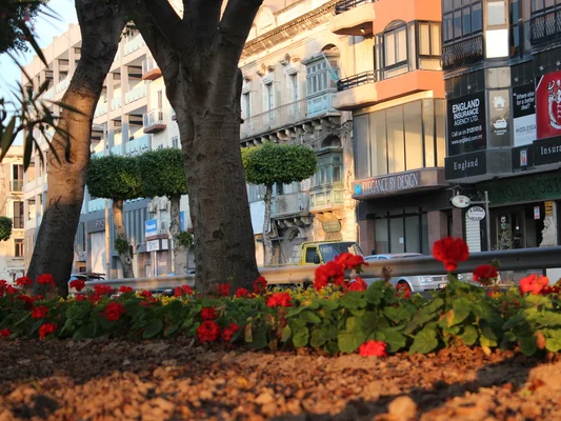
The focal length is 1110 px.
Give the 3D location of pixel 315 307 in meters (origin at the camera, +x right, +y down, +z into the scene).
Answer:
(0.23, 0.65, 7.36)

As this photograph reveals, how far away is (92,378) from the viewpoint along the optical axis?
249 inches

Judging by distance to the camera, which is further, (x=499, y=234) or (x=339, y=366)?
(x=499, y=234)

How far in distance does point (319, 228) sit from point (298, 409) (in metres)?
44.5

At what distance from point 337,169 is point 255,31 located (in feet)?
37.3

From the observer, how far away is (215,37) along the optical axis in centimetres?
1127

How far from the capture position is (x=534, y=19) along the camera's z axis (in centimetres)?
3513

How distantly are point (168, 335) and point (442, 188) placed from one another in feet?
108

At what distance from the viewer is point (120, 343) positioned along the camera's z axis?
29.7 ft

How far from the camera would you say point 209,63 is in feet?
37.0

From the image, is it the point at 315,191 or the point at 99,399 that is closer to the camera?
the point at 99,399

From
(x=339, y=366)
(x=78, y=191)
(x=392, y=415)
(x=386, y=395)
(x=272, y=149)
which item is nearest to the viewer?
(x=392, y=415)

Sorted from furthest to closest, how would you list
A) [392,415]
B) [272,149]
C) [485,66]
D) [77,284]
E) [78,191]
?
[272,149] → [485,66] → [78,191] → [77,284] → [392,415]

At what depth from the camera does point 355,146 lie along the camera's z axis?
45.2 m

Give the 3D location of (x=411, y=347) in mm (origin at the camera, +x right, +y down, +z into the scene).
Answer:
(782, 823, 6636)

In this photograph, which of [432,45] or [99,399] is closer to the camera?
[99,399]

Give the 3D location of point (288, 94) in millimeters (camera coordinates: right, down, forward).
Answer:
(404, -5581, 53218)

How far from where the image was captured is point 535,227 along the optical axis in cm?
3756

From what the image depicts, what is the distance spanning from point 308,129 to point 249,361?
4369cm

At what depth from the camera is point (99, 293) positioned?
11.9 m

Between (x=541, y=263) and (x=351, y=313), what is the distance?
282 inches

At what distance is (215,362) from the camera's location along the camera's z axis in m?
7.14

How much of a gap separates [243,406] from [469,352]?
2147 millimetres
